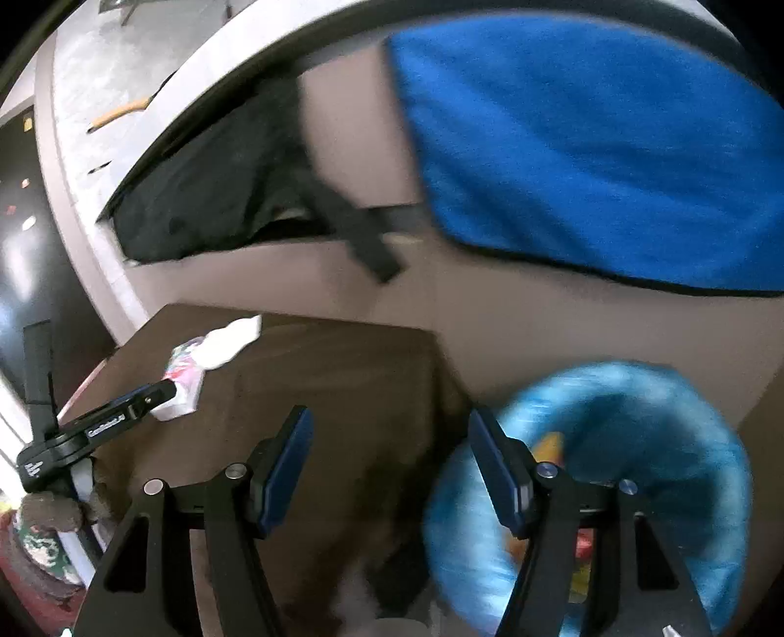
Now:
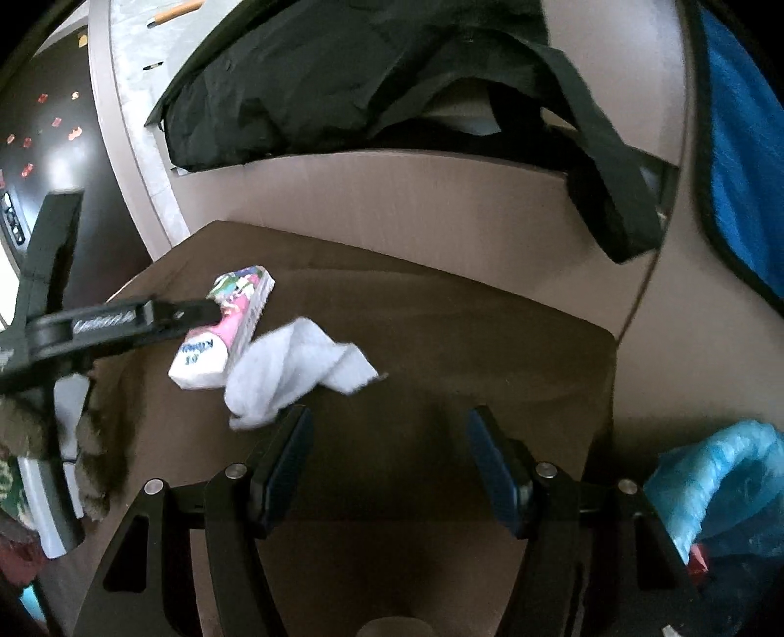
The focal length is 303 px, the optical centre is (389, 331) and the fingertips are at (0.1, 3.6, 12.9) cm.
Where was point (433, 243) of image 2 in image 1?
[306, 300]
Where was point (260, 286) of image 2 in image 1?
[202, 349]
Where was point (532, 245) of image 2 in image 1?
[354, 287]
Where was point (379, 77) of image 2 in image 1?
[244, 200]
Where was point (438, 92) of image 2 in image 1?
[274, 206]
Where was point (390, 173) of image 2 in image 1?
[267, 258]
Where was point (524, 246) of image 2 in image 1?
[351, 289]
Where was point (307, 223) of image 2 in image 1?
[229, 299]
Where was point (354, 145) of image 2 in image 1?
[243, 243]
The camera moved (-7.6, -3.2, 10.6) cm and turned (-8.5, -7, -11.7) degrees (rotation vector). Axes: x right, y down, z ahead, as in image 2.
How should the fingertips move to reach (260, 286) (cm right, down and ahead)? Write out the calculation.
Same point in image 1: (202, 349)
Lens distortion: too large to triangulate
Depth ≈ 22.1 cm
Right of the camera ≈ -10.2 cm
Down from the camera ≈ -3.6 cm
Offset = (right, down, depth) - fingertips = (-10.2, -3.6, 22.1) - (0.1, 3.6, 12.9) = (-10.3, -7.2, 9.2) cm
Is that point where the fingertips would close? no
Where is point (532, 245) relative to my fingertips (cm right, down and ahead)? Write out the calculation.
Same point in image 1: (354, 287)
Lens distortion: too large to triangulate
Depth ≈ 17.2 cm
Right of the camera ≈ 9.1 cm
Down from the camera ≈ -5.5 cm
Offset = (right, down, depth) - fingertips = (9.1, -5.5, 17.2) - (0.1, 3.6, 12.9) = (9.0, -9.1, 4.3) cm
Is that point where the fingertips would close? no
